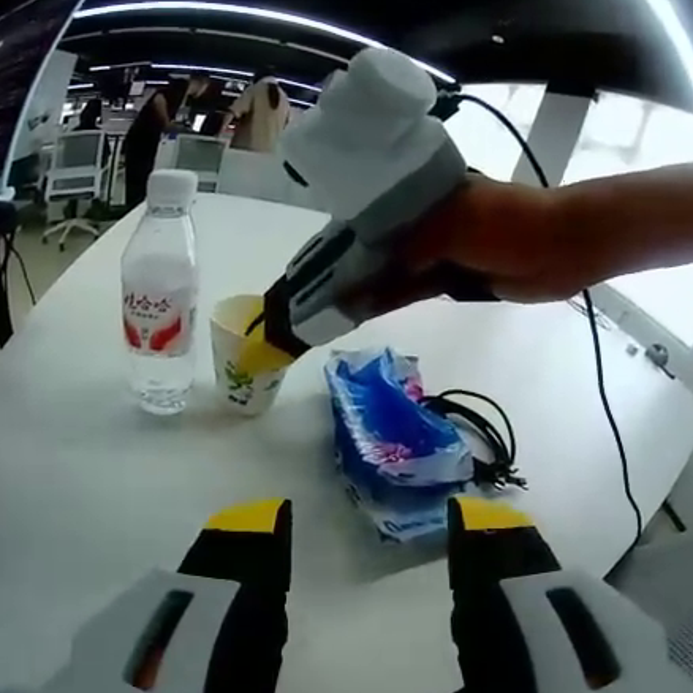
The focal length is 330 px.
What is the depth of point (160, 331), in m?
0.18
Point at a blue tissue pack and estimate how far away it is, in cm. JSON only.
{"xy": [404, 459], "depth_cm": 22.4}
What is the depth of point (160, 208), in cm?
15.0
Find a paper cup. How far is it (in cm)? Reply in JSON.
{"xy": [246, 393], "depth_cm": 24.1}
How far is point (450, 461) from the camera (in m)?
0.22
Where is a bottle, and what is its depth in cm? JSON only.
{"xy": [159, 261], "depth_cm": 16.2}
